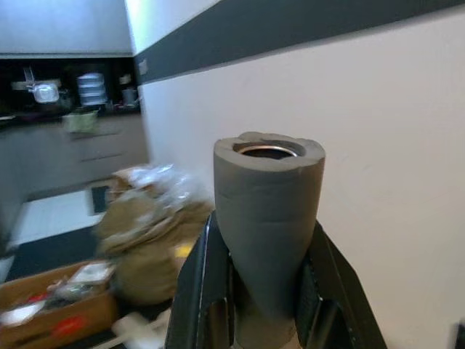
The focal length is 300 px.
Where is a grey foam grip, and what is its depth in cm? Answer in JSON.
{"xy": [267, 196], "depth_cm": 6.2}
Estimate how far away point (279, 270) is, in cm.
7.1
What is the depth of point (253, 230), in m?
0.066
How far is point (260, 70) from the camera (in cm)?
91.7
